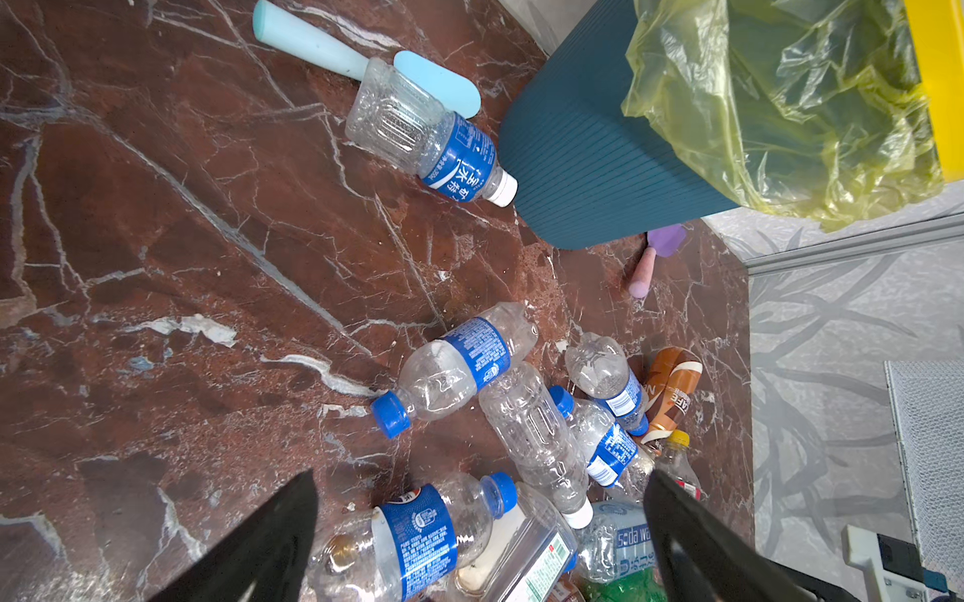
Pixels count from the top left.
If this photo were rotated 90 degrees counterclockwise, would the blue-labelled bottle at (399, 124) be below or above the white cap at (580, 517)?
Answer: below
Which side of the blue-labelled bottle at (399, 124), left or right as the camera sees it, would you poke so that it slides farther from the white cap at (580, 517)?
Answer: right
